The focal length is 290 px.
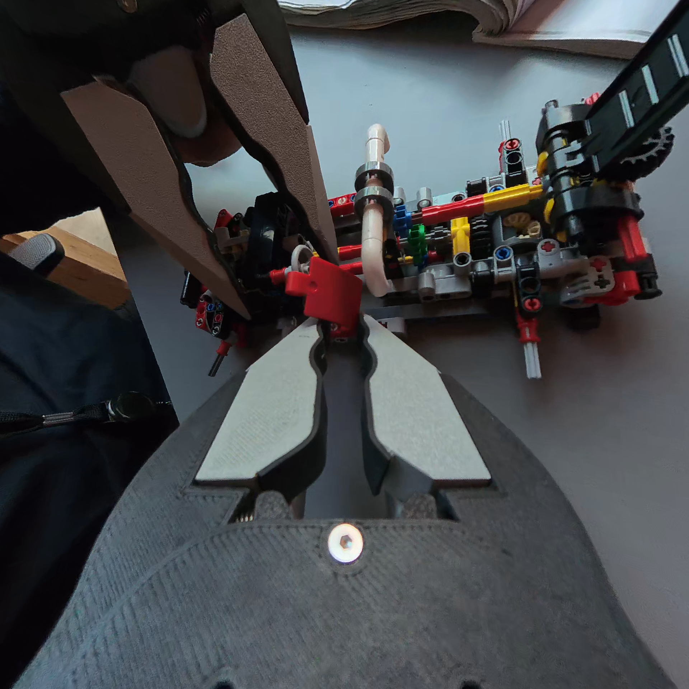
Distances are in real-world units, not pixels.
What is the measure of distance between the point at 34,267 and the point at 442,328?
529 millimetres

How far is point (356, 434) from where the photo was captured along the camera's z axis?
0.500 feet

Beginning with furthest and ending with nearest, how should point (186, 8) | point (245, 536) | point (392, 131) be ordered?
point (392, 131)
point (186, 8)
point (245, 536)

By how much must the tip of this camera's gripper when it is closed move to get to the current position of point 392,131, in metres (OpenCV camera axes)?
(0.034, -0.133, 0.047)

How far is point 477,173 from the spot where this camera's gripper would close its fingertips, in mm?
116

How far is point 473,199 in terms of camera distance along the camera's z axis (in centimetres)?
11.9

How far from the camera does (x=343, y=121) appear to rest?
22.1 cm

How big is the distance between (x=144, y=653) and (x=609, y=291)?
0.155 metres

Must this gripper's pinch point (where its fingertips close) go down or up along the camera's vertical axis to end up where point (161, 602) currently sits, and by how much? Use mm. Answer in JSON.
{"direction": "down", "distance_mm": 52}

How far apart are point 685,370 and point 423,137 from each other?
0.183 m

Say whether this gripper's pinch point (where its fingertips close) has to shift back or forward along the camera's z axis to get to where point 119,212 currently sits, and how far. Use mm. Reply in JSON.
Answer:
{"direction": "forward", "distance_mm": 157}

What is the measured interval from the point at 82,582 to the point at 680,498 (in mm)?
173

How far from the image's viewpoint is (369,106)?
0.215 m

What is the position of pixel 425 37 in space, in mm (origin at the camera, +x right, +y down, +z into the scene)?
(59, -225, 212)

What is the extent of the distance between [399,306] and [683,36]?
0.111m

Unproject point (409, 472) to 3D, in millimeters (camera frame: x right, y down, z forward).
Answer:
(15, 29, 66)

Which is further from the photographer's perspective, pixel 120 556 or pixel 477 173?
pixel 477 173

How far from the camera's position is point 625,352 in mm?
120

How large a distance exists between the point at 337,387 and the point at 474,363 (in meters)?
0.073

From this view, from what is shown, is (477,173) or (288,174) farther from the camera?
(477,173)

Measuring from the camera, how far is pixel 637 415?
113 mm

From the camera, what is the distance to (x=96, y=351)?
254 mm

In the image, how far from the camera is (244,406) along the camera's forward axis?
0.269 feet

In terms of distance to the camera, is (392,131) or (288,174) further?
(392,131)

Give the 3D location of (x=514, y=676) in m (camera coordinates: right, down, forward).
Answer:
(0.022, 0.043, 0.037)

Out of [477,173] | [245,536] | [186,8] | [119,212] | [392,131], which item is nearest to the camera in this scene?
[245,536]

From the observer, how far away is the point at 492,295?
13.2 cm
